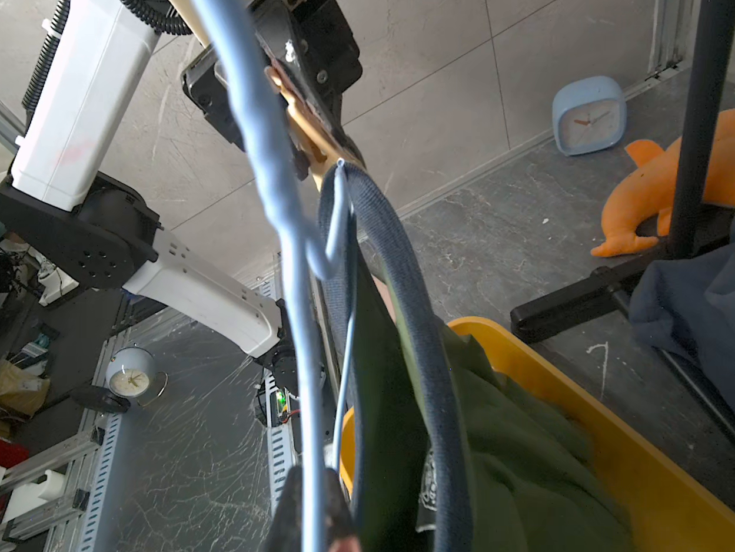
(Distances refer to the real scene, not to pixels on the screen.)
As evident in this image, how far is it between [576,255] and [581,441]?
262mm

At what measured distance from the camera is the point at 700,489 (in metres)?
0.355

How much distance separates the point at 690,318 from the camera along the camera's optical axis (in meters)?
0.447

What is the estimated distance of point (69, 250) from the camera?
12.87 inches

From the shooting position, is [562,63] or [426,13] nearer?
[426,13]

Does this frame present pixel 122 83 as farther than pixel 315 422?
Yes

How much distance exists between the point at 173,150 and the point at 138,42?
43.8 centimetres

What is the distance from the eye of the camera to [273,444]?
592 millimetres

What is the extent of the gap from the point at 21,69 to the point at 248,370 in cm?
55.0

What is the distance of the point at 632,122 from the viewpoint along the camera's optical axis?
0.689 m

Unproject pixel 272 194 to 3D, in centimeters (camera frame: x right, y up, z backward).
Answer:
(-1.9, 1.5, -7.6)

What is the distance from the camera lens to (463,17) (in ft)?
2.079

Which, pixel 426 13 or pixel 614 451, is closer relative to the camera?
pixel 614 451

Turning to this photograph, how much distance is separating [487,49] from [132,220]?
612mm

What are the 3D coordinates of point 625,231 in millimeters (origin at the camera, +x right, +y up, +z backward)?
(327, 54, -553)

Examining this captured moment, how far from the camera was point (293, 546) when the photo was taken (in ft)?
0.226

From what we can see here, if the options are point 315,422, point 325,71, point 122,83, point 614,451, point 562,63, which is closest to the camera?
point 315,422

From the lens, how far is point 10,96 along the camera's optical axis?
0.512 meters

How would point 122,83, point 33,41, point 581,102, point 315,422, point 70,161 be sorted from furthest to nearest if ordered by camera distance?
point 581,102
point 33,41
point 70,161
point 122,83
point 315,422

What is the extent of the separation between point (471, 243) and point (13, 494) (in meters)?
0.993

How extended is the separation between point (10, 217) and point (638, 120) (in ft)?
2.786

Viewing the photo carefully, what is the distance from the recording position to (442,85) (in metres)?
0.695

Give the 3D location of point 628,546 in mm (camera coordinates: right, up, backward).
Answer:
(217, -213, -376)
